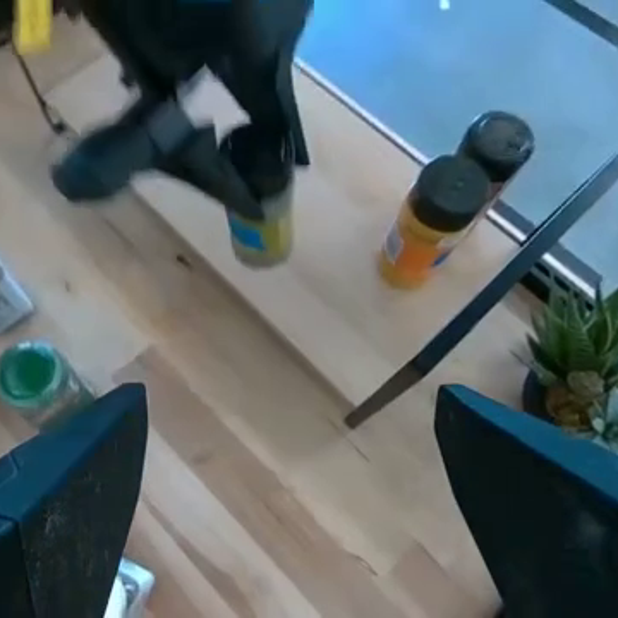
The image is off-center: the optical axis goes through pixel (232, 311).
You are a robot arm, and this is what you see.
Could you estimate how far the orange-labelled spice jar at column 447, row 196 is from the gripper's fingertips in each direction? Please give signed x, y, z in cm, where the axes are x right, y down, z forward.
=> (11.5, -8.9, 23.2)
